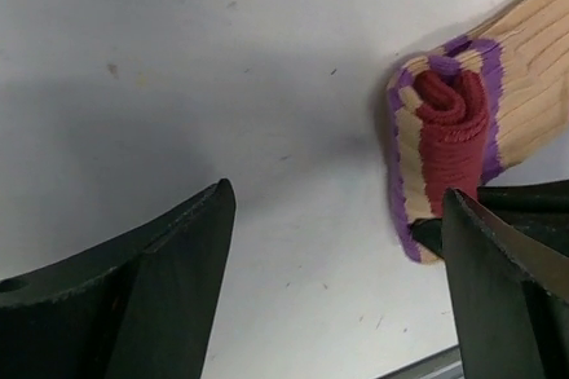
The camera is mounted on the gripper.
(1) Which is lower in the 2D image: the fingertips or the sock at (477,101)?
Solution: The fingertips are lower in the 2D image.
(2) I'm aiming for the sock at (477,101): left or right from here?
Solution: Pretty sure it's right.
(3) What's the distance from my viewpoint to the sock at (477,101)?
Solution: Estimated at 6.9 in.
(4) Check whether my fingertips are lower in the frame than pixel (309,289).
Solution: No.
